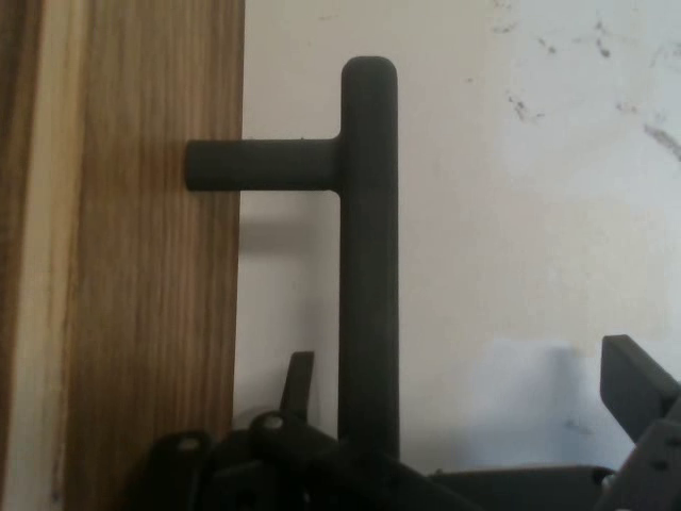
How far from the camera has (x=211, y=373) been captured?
0.645 feet

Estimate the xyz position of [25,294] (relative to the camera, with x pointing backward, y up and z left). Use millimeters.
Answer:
(-105, -6, 51)

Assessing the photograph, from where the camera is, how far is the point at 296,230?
0.233m

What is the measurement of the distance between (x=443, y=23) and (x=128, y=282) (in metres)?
0.159

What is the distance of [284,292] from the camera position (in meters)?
0.229

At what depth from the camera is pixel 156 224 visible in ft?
0.502

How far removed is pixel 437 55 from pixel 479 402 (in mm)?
125

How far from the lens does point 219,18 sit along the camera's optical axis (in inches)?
8.20

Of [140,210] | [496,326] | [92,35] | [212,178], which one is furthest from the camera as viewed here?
[496,326]

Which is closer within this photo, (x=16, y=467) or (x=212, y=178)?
(x=16, y=467)

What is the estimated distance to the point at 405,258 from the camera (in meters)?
0.227

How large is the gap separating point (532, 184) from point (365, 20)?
8.7 cm

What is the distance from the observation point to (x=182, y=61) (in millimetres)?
172

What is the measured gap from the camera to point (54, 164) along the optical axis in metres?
0.111

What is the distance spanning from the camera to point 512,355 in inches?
8.57

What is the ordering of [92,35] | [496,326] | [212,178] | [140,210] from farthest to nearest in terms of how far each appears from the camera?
[496,326] > [212,178] > [140,210] > [92,35]

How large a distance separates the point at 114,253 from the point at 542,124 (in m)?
0.159

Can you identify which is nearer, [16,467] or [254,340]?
[16,467]

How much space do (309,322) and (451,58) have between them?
0.358 ft

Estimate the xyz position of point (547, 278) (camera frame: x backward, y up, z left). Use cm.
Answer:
(-22.0, -0.8, -7.0)

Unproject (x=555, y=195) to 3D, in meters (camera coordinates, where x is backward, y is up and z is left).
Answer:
(-0.224, 0.021, -0.075)

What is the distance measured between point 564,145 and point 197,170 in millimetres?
131
